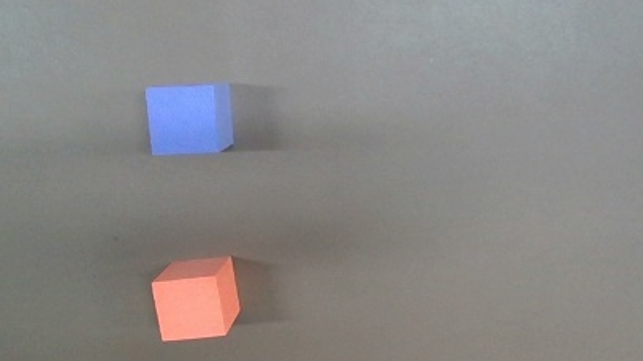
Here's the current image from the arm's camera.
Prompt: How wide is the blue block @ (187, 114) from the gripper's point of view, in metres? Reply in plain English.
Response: The true width of the blue block @ (187, 114) is 0.070 metres.

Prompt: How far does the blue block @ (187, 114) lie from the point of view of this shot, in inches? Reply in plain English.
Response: The depth of the blue block @ (187, 114) is 21.3 inches.

